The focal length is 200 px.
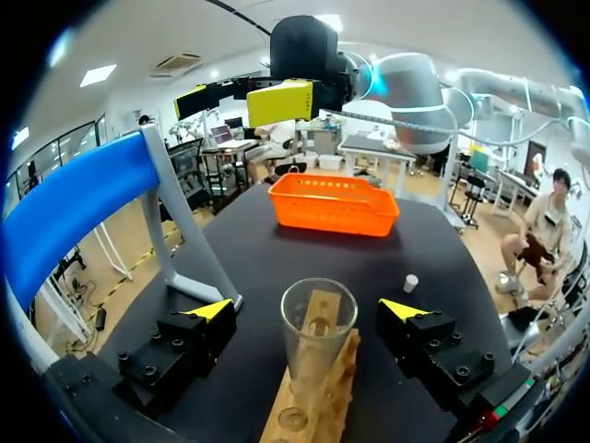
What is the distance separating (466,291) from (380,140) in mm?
2334

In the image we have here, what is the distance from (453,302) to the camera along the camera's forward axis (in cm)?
26.0

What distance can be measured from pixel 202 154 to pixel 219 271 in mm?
1851

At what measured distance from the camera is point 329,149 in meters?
3.541

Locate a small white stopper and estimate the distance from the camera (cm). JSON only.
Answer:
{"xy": [410, 283], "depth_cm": 27.9}

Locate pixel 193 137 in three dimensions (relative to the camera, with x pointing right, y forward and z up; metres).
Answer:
(-1.588, 2.230, 1.338)

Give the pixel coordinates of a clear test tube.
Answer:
(315,337)

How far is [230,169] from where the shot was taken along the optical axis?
263.5 centimetres

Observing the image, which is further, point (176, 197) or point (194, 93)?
point (176, 197)

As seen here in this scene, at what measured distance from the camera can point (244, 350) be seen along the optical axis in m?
0.217

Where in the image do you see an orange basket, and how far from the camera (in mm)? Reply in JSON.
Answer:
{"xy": [334, 206], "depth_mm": 399}

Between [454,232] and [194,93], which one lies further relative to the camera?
[454,232]

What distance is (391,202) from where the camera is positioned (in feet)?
1.480

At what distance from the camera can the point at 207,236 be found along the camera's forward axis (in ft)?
1.417

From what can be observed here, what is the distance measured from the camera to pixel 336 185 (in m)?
0.518

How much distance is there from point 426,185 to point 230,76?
5.744 m

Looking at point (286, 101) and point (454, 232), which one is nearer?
point (286, 101)

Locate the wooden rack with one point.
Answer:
(318, 398)

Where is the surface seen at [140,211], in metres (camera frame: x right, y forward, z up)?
(-2.699, 2.376, 0.314)

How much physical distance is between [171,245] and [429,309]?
2093 millimetres

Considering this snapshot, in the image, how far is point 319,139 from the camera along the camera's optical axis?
347.8cm
